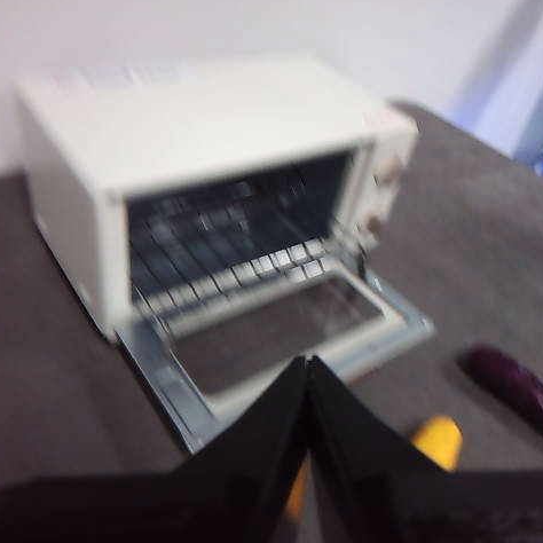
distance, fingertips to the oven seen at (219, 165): 344 mm.
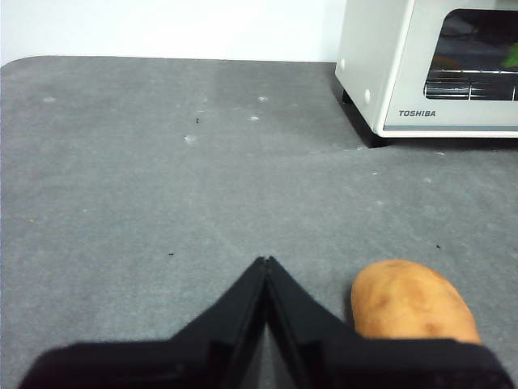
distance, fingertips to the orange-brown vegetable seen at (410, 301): 101 mm.
